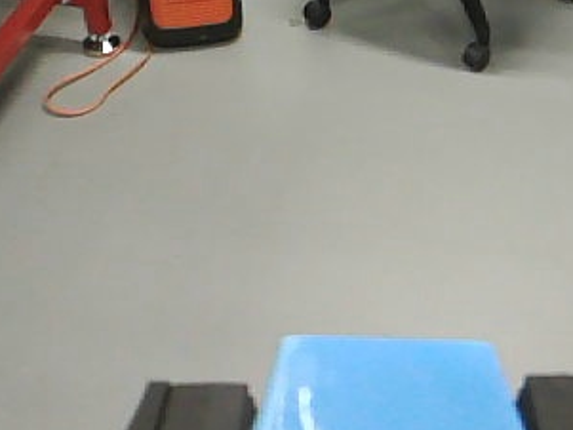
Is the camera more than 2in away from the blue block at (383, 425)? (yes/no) Yes.
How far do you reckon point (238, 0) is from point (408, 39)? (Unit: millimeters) Roughly 381mm.
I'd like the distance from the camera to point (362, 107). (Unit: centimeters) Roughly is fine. It's about 193cm away.
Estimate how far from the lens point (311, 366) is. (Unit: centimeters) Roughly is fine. Around 11cm.
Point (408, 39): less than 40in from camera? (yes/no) No.
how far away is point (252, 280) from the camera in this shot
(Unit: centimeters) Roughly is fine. 159cm, roughly.
